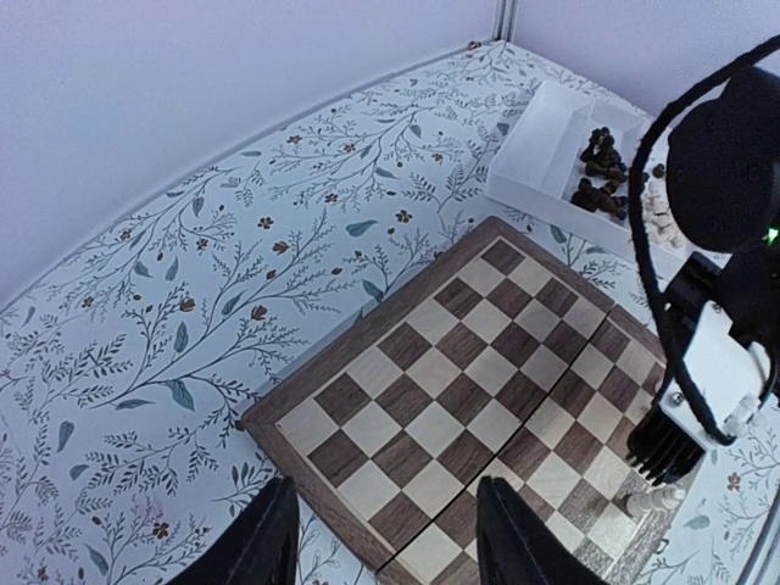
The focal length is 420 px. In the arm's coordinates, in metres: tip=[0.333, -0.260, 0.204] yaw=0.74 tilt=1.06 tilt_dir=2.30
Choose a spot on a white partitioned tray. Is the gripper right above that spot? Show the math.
White partitioned tray: pixel (538, 170)
Where the gripper would land: (386, 524)
Offset right in the image ≈ 0.180 m
Offset up in the image ≈ 0.365 m
Image right, in the arm's axes = (cos(yaw), sin(yaw)) = (cos(0.74), sin(0.74)) = (0.738, 0.674)
Image up, in the arm's axes = (-sin(yaw), cos(yaw)) = (-0.674, 0.738)
Move = offset right × image right + offset up × image up = 0.180 × (0.738, 0.674) + 0.365 × (-0.674, 0.738) = (-0.113, 0.391) m
Goal = tip + move = (0.333, -0.260) + (-0.113, 0.391) = (0.220, 0.131) m
Length of the move = √((-0.113)² + 0.391²) = 0.407 m
Lined up (within 0.02 m)? 0.407 ≥ 0.02, so no
